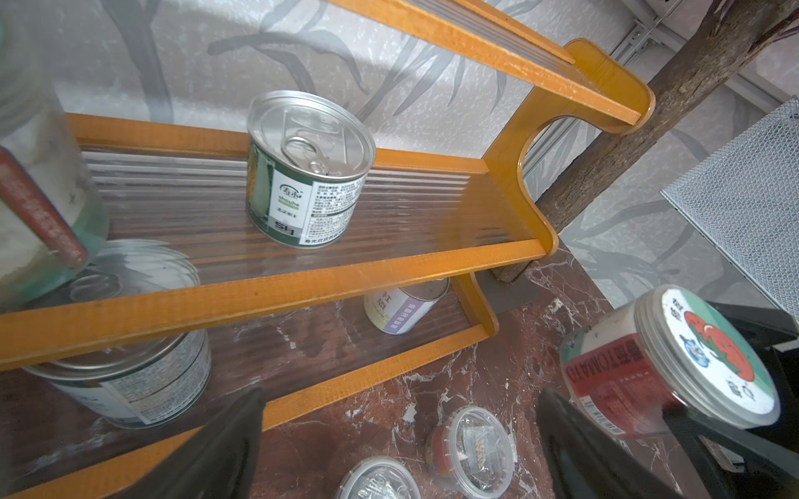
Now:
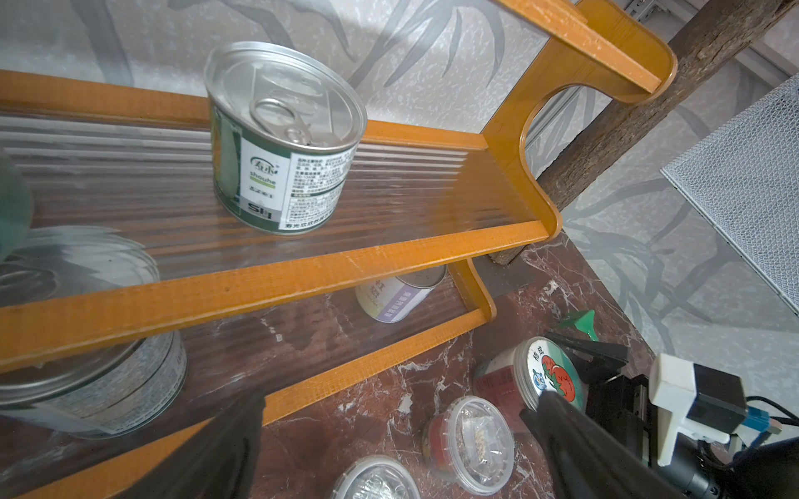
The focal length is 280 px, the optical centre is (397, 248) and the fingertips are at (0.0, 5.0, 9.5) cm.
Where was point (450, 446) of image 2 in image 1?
[451, 452]
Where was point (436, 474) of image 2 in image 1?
[438, 483]
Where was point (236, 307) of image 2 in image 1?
[263, 309]
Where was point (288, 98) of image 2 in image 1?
[311, 136]
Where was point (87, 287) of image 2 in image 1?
[143, 289]
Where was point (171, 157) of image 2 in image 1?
[210, 183]
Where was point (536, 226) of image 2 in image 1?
[533, 244]
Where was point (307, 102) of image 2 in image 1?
[326, 139]
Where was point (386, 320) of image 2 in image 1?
[392, 332]
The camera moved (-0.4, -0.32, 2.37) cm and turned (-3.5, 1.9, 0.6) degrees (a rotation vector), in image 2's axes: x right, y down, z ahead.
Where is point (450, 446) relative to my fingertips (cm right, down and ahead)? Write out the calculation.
In image 1: (451, 452)
Lens distortion: small
Corrected for the turn = (451, 452) rotated by (3.5, -1.9, -0.6) degrees = (441, 425)
Shift in y = 425 - 446 = -21 px
Pixels from centre = 425 - 248 = 177 px
Depth = (focal length * move down - pixels from centre * move ahead) / shift = (280 * (-0.32) - 177 * 2.37) / (-21) = (-89.6 - 419.49) / (-21) = -509.09 / (-21) = 24.2 cm
Right of the camera ~ 4.6 cm
Down from the camera ~ 16.1 cm
From the fingertips = (right, down, depth) - fingertips = (4.6, 16.1, 24.2) - (0.0, 5.0, 9.5) = (4.6, 11.1, 14.7) cm
Between the fingers? no
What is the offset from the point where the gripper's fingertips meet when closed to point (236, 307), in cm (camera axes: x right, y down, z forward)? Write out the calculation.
In image 1: (263, 309)
Lens distortion: small
Corrected for the turn = (263, 309) rotated by (3.5, -1.9, -0.6) degrees = (254, 294)
Shift in x = 254 - 236 = 18 px
Pixels from centre = 254 - 397 = -143 px
Depth = (focal length * move right - pixels from centre * move ahead) / shift = (280 * (-0.4) - (-143) * 2.37) / 18 = (-112 - (-338.91)) / 18 = 226.91 / 18 = 12.6 cm
Right of the camera ~ -7.2 cm
Down from the camera ~ 2.5 cm
From the fingertips = (right, down, depth) - fingertips = (-7.2, 2.5, 12.6) - (0.0, 5.0, 9.5) = (-7.2, -2.5, 3.1) cm
Between the fingers? no
